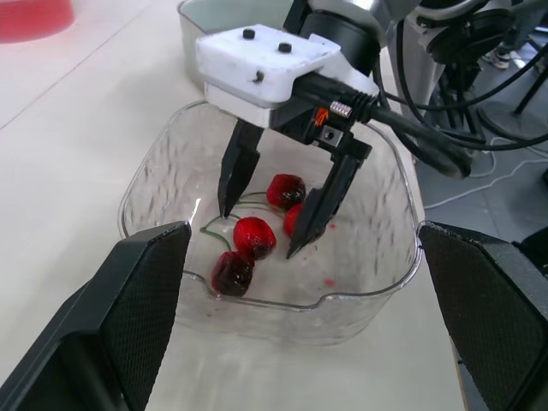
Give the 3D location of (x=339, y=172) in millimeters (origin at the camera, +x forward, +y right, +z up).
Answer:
(198, 38, 20)

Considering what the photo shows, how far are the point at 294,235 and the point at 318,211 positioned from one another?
23 mm

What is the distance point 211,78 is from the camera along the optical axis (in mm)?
138

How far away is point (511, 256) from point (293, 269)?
180 mm

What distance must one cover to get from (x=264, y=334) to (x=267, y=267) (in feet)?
0.160

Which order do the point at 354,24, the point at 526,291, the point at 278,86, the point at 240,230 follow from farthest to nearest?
1. the point at 240,230
2. the point at 354,24
3. the point at 278,86
4. the point at 526,291

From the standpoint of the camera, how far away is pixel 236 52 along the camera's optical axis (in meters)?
0.129

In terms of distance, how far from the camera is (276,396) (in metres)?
0.187

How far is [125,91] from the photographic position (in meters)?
0.379

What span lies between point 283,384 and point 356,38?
0.198 m

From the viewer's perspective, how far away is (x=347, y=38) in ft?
0.596

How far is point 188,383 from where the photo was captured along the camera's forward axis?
0.185 meters

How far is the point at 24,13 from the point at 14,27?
2.2cm

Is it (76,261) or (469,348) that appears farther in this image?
(76,261)

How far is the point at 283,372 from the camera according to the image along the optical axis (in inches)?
7.68

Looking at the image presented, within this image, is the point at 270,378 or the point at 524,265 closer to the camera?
the point at 524,265

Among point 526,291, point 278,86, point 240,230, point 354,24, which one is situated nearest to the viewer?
point 526,291

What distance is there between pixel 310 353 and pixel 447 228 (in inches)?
5.68

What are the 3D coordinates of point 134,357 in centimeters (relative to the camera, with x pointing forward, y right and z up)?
(6.5, -2.7, -2.9)

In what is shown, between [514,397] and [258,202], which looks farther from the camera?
[258,202]

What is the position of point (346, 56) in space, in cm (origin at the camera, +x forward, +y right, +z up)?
(18.4, 3.9, 8.2)

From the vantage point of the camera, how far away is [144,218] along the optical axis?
0.240m

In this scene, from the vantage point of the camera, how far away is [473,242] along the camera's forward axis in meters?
0.075
